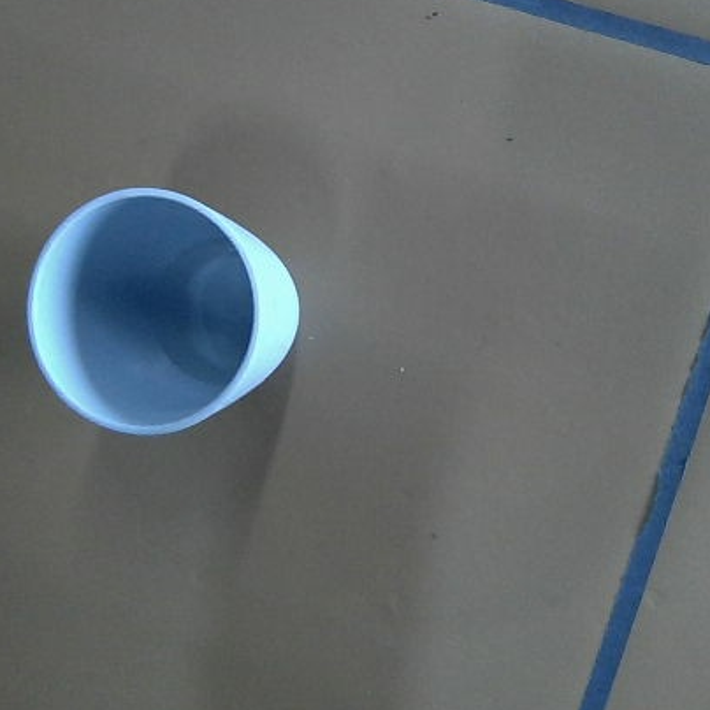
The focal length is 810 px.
### Can you estimate how wide the light blue cup actually is?
8.1 centimeters.

### Say the depth of the light blue cup.
34.6 centimeters.

